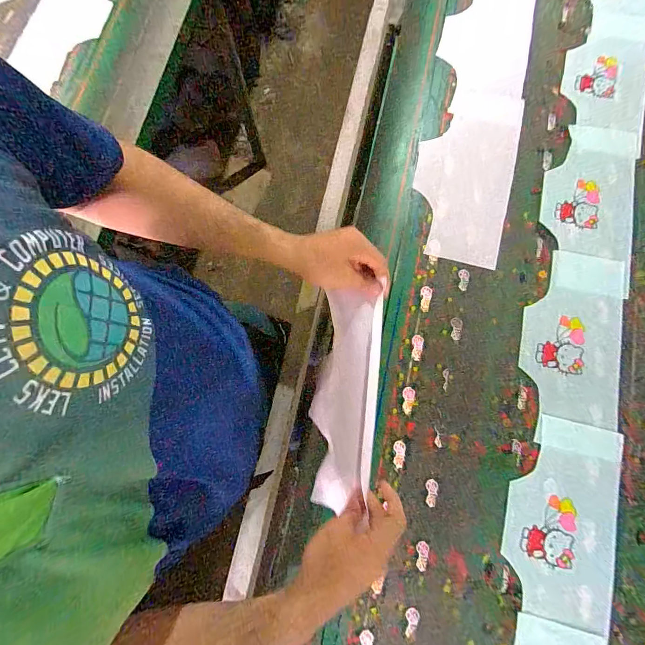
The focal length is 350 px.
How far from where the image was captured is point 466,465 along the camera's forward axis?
1.663 feet

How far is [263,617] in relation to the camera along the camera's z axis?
36.4 centimetres

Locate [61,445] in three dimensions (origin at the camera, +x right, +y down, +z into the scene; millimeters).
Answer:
(-136, 64, 187)

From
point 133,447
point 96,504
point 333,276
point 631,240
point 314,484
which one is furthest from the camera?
point 631,240

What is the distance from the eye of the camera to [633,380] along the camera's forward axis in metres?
0.521

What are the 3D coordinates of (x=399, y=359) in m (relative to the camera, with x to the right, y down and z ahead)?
(0.113, 0.053, 0.530)

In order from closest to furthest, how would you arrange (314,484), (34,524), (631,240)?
(34,524), (314,484), (631,240)

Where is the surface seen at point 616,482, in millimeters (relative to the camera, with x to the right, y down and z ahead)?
(398, 215, 496)

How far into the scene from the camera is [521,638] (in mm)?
466

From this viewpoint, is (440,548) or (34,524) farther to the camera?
(440,548)

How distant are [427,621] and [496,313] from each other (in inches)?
16.54

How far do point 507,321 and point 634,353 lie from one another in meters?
0.182

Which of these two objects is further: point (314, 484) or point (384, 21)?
point (384, 21)

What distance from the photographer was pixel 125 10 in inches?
27.77

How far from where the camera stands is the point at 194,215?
15.53 inches

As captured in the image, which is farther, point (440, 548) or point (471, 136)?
point (471, 136)

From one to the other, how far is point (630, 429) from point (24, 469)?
67.4 centimetres

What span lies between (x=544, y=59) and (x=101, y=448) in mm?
876

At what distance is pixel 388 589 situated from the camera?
47.8cm

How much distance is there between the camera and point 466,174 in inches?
23.11

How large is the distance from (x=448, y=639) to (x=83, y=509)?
1.610ft

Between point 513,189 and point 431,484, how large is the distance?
0.482 m

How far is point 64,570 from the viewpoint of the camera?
0.191 meters
